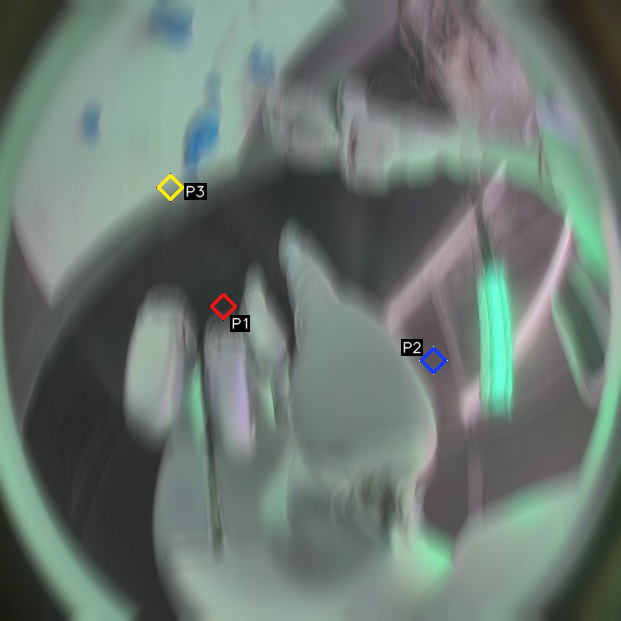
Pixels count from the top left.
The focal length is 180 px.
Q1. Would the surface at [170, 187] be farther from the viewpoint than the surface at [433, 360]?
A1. No

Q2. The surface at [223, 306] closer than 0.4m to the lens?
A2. No

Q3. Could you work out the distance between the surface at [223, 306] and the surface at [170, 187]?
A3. 0.64m

